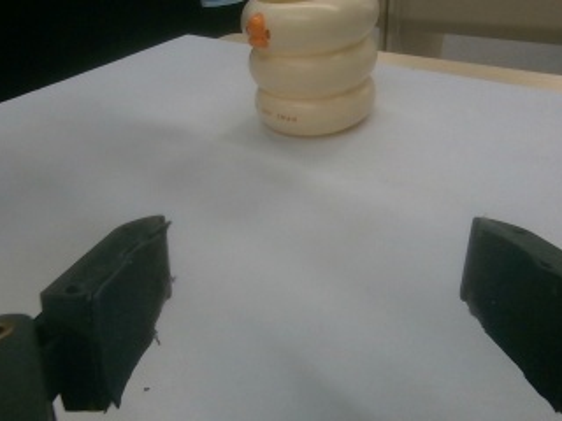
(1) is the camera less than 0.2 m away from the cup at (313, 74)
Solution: no
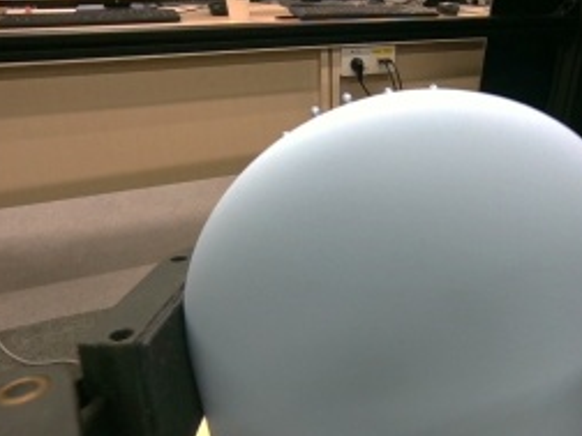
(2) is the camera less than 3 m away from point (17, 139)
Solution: yes
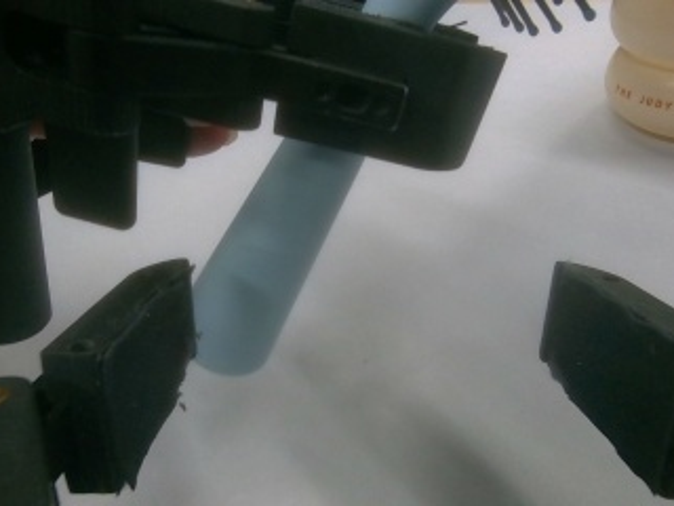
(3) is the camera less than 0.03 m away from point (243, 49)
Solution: no
